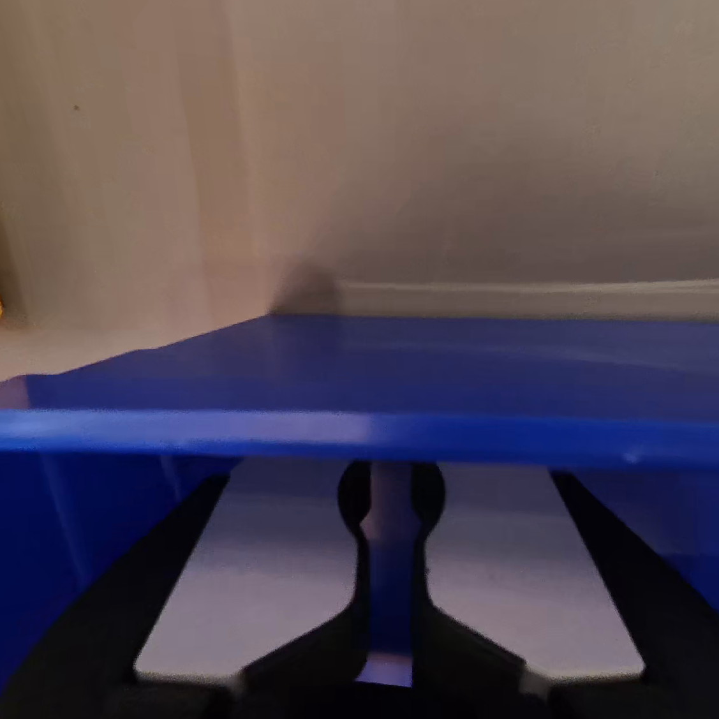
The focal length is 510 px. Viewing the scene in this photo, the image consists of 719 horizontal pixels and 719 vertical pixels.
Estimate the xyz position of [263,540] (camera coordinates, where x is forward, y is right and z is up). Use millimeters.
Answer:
(79, -15, -29)

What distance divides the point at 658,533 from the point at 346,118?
14.6 cm

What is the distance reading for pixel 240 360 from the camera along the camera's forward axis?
79mm

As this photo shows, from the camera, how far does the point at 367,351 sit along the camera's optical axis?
84mm

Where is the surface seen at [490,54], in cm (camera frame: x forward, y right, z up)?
(12.5, 3.0, 6.7)

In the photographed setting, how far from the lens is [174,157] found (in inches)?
5.75

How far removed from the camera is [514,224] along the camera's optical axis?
133 mm

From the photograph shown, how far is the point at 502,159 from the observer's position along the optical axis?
0.426ft

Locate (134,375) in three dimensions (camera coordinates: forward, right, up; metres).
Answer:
(0.070, -0.029, -0.003)

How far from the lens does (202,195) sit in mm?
147

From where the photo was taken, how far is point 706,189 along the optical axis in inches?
4.80

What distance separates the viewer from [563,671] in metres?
0.056

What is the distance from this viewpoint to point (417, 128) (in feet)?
0.434

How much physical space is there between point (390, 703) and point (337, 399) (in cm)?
16.4
